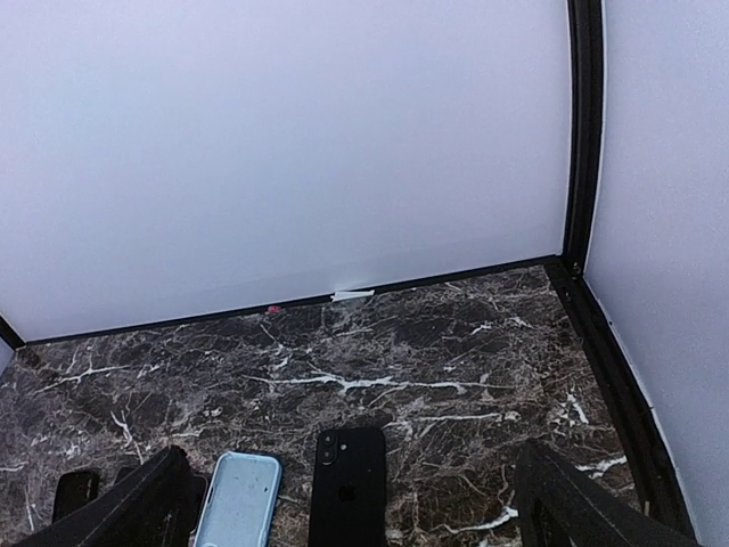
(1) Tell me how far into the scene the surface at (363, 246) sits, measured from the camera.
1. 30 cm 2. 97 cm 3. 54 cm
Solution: 3
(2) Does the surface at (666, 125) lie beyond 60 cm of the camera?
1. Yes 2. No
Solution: 2
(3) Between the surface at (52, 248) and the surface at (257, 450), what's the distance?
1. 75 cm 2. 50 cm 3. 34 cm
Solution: 2
